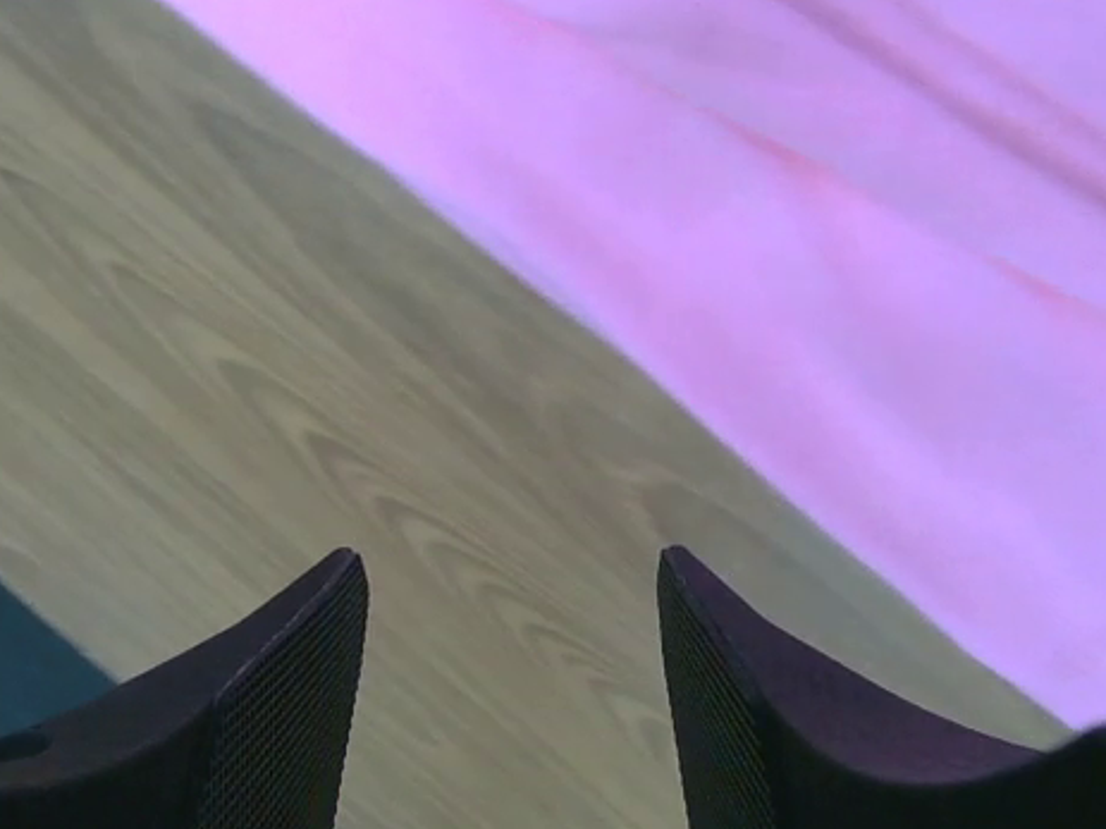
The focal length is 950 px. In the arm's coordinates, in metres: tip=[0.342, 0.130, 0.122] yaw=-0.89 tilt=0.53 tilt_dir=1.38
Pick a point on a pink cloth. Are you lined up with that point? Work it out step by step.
Pink cloth: pixel (916, 180)
Where the gripper would land: (664, 351)
Error right in the image ≈ 0.051 m
Error up in the image ≈ 0.045 m
Image right, in the arm's axes = (cos(yaw), sin(yaw)) = (cos(-0.89), sin(-0.89)) = (0.629, -0.777)
Image up, in the arm's axes = (-sin(yaw), cos(yaw)) = (0.777, 0.629)
Move = error right × image right + error up × image up = 0.051 × (0.629, -0.777) + 0.045 × (0.777, 0.629) = (0.067, -0.011) m
Target = tip + move = (0.342, 0.130) + (0.067, -0.011) = (0.409, 0.119) m
Length of the move = √(0.067² + (-0.011)²) = 0.068 m
Lined up (within 0.02 m)? 0.068 ≥ 0.02, so no
